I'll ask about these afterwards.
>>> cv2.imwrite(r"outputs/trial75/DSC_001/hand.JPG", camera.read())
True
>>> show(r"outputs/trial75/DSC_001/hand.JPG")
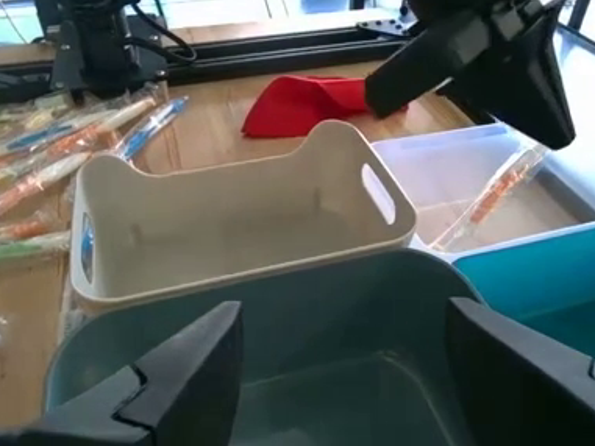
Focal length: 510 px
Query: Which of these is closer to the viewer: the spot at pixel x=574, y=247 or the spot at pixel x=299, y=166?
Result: The spot at pixel x=574, y=247.
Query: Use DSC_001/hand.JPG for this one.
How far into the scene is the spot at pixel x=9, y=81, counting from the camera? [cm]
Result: 54.3 cm.
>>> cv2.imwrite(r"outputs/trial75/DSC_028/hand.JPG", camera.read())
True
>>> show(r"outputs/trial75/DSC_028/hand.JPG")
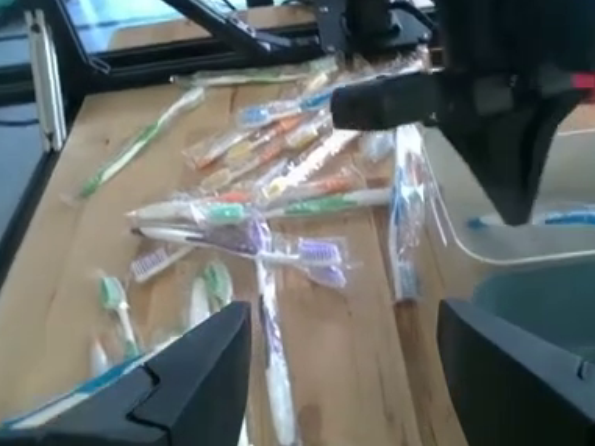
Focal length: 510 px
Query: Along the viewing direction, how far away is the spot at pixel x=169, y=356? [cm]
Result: 7.6 cm.
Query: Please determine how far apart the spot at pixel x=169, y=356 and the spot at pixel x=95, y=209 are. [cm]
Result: 42.5 cm.
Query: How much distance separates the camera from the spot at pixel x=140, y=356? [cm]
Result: 34.4 cm.
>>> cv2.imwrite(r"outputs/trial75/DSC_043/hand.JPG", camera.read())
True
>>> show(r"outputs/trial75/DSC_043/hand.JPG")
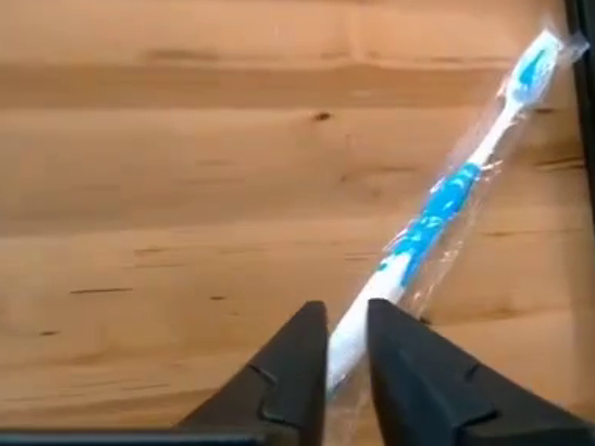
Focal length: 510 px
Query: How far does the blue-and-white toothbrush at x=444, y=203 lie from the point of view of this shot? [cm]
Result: 21.2 cm.
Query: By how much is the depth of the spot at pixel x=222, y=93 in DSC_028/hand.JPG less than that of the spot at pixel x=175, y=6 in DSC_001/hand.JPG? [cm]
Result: 249.8 cm.
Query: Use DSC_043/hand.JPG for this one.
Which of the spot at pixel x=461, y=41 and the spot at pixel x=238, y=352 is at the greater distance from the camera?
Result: The spot at pixel x=461, y=41.
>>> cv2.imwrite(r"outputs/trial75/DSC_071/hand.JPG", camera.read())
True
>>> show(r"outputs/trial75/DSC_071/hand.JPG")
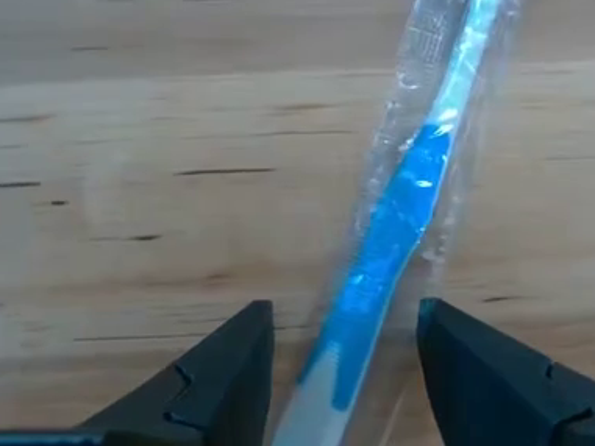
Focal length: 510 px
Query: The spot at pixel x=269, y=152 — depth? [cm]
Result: 10.8 cm.
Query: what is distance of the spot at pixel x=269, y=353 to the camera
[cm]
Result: 9.7 cm.
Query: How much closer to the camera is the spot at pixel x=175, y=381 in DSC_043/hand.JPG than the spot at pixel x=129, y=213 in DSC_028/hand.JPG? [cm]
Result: 27.7 cm.
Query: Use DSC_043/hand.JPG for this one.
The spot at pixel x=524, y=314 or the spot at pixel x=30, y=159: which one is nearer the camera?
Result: The spot at pixel x=30, y=159.
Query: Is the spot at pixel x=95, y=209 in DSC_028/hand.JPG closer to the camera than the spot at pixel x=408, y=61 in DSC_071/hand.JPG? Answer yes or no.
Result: No.
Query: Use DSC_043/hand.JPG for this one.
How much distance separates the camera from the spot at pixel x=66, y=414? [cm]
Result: 17.2 cm.
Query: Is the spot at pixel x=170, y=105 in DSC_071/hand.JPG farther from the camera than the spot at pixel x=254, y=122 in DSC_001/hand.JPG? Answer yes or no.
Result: No.
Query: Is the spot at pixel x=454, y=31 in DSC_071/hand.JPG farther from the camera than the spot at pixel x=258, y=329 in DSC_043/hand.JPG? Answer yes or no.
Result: No.
